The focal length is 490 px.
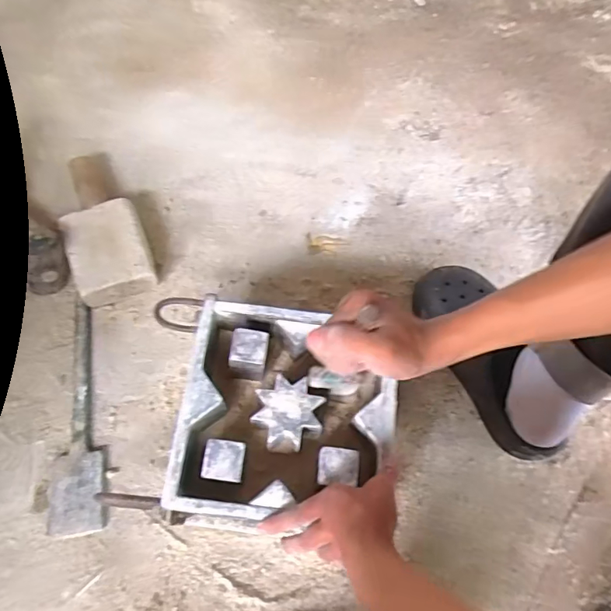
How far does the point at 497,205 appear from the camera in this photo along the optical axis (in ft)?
2.572

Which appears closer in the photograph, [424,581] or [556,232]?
[424,581]

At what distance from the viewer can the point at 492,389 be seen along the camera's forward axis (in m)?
0.589

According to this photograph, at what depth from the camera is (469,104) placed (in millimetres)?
862

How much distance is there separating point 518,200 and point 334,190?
0.296 m

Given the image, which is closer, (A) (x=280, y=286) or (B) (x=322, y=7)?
(A) (x=280, y=286)

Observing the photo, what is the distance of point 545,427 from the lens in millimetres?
559

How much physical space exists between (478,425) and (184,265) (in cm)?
47.1

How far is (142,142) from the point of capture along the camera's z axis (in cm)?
81.4

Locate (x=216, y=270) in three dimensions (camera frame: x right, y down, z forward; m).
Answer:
(-0.131, -0.051, 0.724)

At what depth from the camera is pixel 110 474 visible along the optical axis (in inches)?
24.16

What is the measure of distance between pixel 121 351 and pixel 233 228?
24.3 centimetres

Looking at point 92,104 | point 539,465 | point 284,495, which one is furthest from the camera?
point 92,104

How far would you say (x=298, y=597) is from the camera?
57.1 centimetres

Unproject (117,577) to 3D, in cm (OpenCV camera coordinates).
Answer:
(-21.9, 31.7, 57.3)

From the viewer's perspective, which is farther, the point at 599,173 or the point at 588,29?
the point at 588,29

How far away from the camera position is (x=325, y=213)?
2.499 feet

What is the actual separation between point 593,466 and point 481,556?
186mm

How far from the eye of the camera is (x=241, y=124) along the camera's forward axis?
2.691 feet

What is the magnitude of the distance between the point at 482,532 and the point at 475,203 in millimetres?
481

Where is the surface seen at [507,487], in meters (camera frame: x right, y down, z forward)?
(0.254, 0.229, 0.617)

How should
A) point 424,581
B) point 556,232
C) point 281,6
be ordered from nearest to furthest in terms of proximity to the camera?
1. point 424,581
2. point 556,232
3. point 281,6

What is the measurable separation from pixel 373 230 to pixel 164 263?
32.2cm
